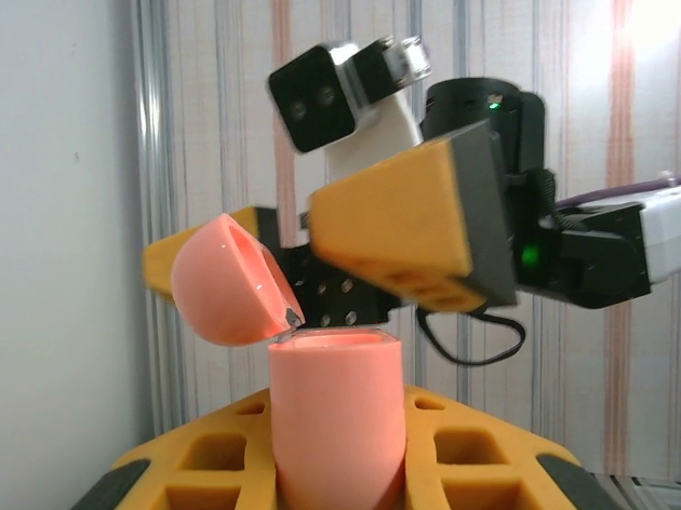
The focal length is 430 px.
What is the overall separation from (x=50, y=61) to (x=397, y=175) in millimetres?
760

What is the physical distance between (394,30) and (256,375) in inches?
25.33

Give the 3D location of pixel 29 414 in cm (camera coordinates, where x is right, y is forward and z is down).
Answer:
(-45.7, 61.1, 23.4)

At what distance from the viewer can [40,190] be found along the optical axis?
0.627 metres

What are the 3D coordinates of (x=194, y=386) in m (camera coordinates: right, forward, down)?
(-0.285, 0.817, 0.255)

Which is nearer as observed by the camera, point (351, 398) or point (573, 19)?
point (351, 398)

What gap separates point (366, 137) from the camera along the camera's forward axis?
20.2 centimetres

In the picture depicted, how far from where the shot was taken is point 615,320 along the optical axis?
2.131ft

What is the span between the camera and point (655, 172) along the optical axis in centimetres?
62.1

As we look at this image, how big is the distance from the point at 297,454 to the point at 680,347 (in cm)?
77.9

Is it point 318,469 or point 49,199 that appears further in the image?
point 49,199

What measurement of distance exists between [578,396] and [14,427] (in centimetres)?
84.4

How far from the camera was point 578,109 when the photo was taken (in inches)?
25.01

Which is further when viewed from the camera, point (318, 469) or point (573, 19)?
point (573, 19)

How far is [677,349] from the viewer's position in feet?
2.085

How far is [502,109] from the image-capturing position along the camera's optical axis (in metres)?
0.229

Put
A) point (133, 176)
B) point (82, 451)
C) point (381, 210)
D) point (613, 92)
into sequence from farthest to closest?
point (133, 176)
point (82, 451)
point (613, 92)
point (381, 210)

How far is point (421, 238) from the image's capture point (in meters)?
0.099

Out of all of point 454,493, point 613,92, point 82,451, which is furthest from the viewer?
point 82,451

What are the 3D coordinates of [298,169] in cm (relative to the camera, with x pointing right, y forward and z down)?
(-7.2, 73.5, -14.9)

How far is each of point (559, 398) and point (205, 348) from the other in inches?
24.55

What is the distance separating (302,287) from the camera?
0.204 m

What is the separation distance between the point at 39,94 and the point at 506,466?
78.4 centimetres
